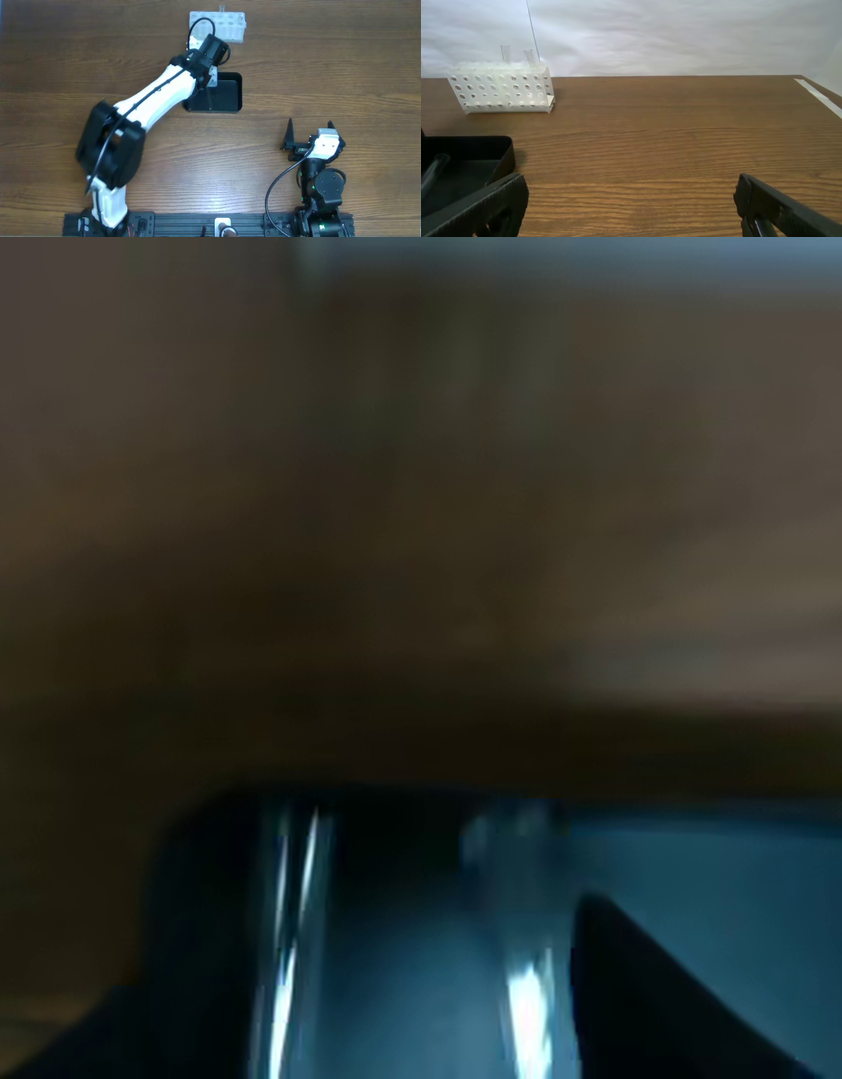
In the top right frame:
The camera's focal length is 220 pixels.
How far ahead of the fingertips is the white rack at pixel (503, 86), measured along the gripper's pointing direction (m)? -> around 0.302 m
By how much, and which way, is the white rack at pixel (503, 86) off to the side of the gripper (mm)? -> left 270 mm
